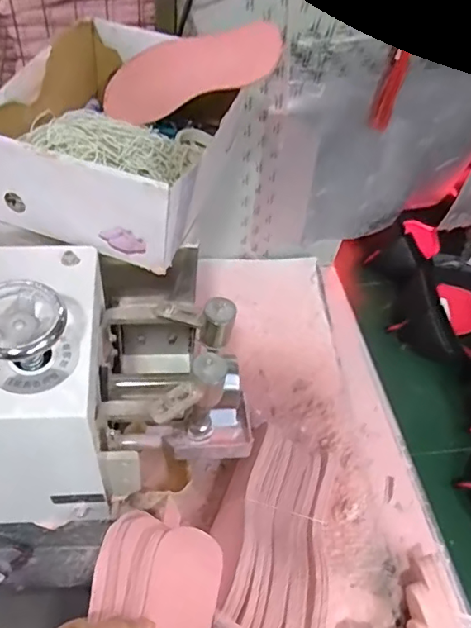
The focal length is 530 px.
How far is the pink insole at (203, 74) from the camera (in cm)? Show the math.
Endpoints: (103, 103), (280, 34)
Real size ≈ 18.3 cm
Size in pixels = sqrt((280 - 103)^2 + (103 - 34)^2) = 190 px
Depth = focal length * real size / size in pixels = 530 * 18.3 / 190 = 51.0 cm
